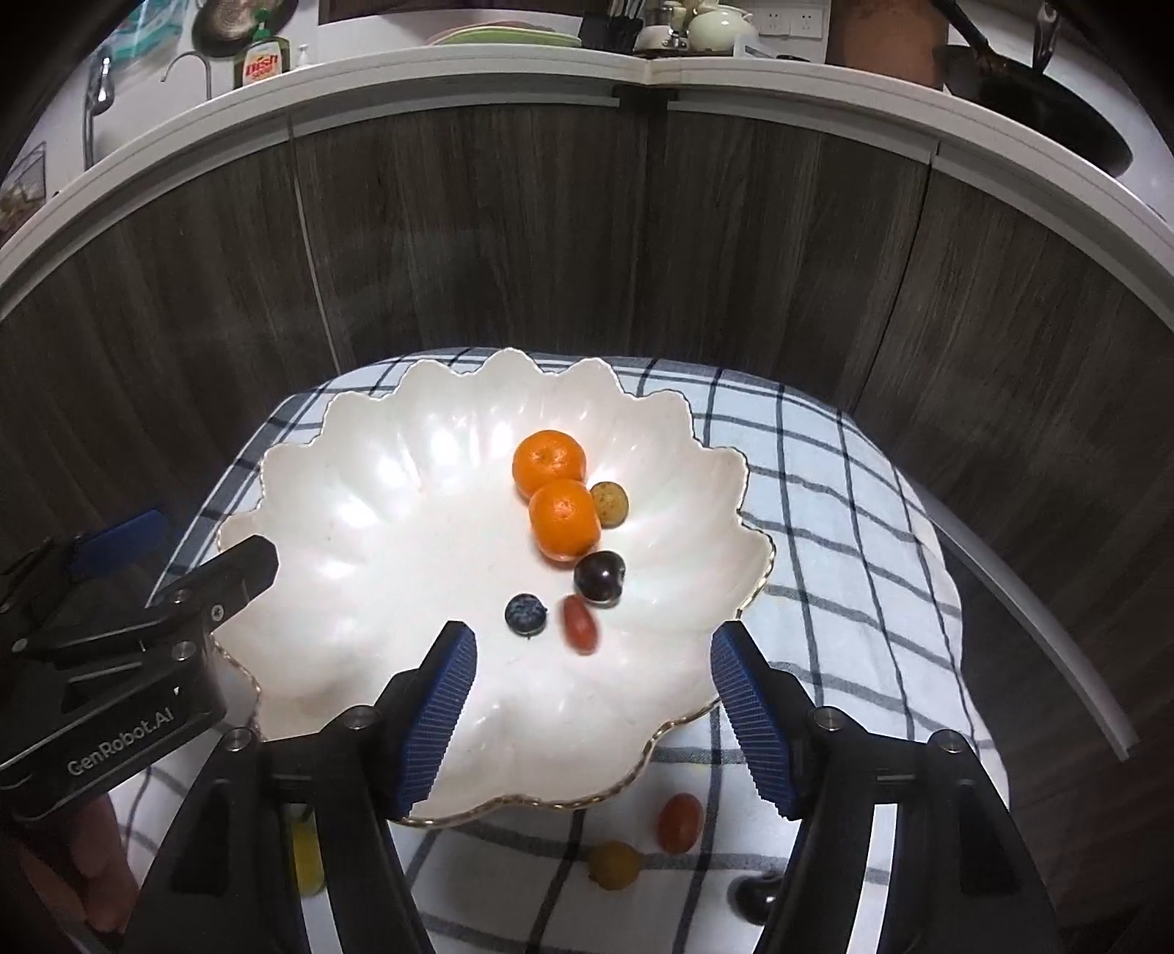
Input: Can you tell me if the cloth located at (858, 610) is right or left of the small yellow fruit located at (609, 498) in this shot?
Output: right
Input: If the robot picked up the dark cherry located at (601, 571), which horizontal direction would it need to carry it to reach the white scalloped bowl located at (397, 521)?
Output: left
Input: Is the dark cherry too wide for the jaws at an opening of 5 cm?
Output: No
